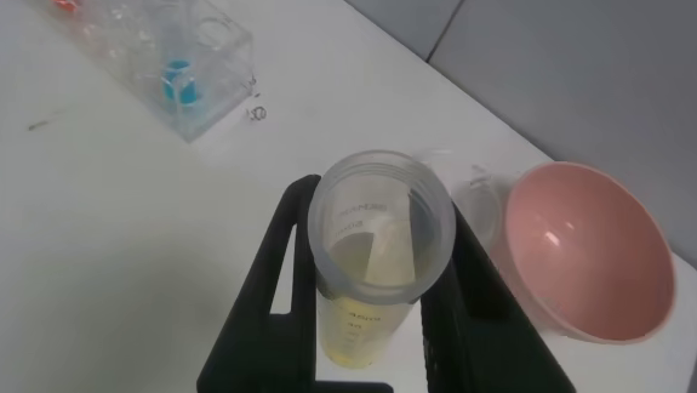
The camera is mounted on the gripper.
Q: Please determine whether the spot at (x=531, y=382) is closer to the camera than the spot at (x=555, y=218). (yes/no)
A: Yes.
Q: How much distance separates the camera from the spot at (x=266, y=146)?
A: Around 36.6 centimeters.
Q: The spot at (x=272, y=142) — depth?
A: Around 36.9 centimeters.
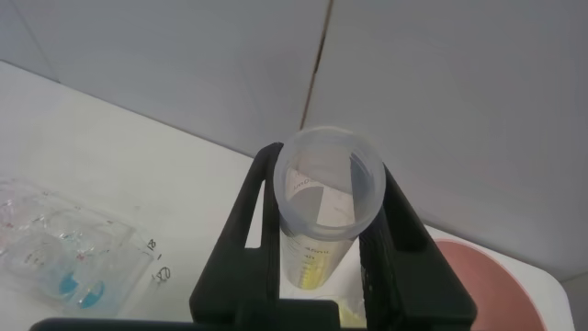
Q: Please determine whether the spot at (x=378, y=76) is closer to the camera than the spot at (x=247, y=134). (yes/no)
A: Yes.
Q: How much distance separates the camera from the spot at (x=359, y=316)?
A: Around 32.3 centimeters.
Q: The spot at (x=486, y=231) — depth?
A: Around 37.8 centimeters.
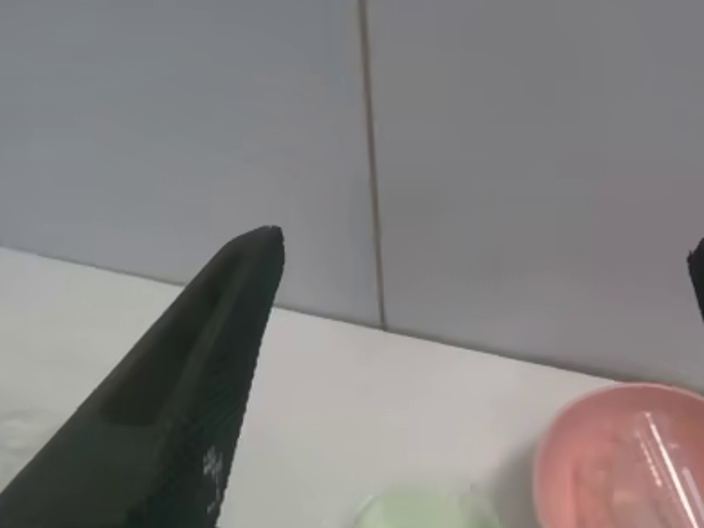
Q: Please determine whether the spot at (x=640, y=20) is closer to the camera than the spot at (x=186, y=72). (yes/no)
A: Yes.
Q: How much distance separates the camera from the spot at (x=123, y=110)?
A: Around 45.2 centimeters.
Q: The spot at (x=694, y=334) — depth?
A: Around 38.1 centimeters.
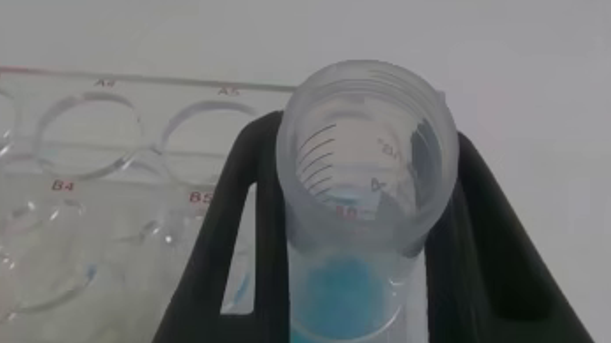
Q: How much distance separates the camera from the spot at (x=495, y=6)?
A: Around 29.7 centimeters.
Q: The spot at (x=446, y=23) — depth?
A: Around 29.0 centimeters.
